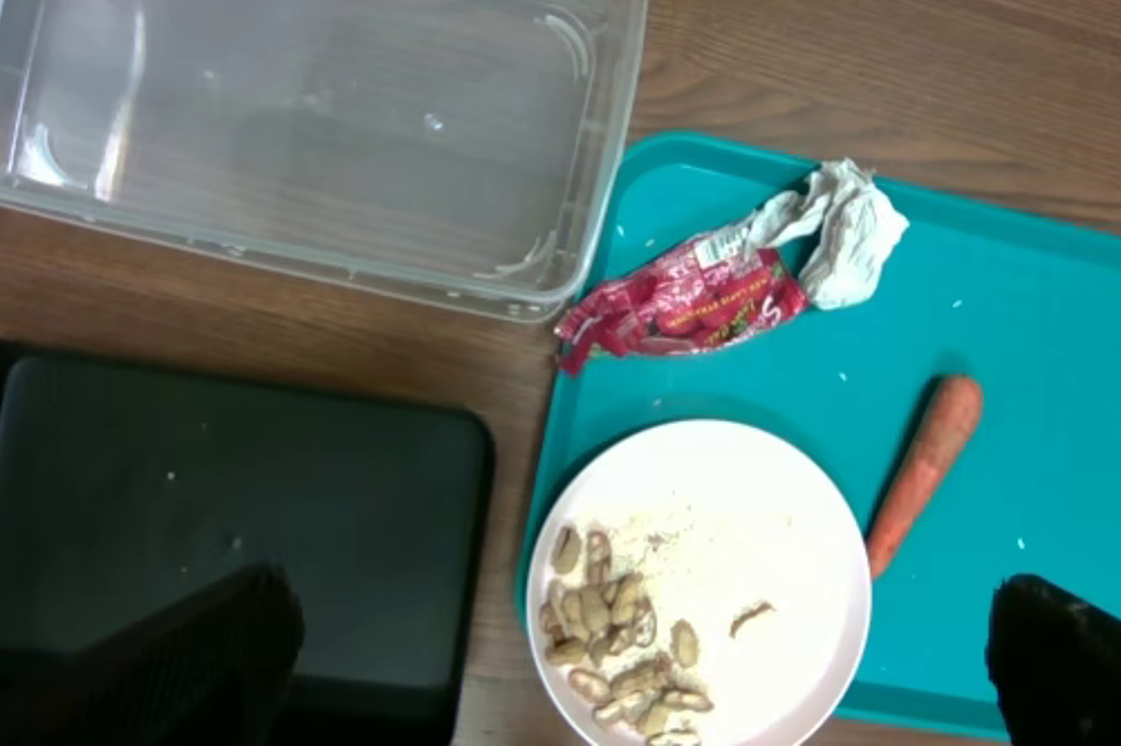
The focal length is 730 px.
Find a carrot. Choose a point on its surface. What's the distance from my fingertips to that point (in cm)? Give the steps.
Where the fingertips would meet: pixel (638, 602), depth: about 9.5 cm
Carrot: pixel (953, 408), depth: about 40.4 cm
Forward = object depth - fingertip depth = 40.4 - 9.5 = 30.9 cm
Right of the fingertips: about 17.2 cm
Down from the fingertips: about 0.2 cm
Distance = sqrt(forward^2 + right^2 + down^2) = sqrt(30.9^2 + 17.2^2 + 0.2^2) = 35.4 cm
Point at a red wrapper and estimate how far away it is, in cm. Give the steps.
Position in the image: (716, 290)
Edge pixels: (564, 355), (780, 262)
Span in the image = sqrt((780 - 564)^2 + (355 - 262)^2) = 235 px
True span: about 12.7 cm
Distance from the camera = focal length * true span / span in the image = 730 * 12.7 / 235 = 39.5 cm
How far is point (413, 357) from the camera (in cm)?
39.8
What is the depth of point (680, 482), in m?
0.402
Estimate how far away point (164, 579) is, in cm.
38.1
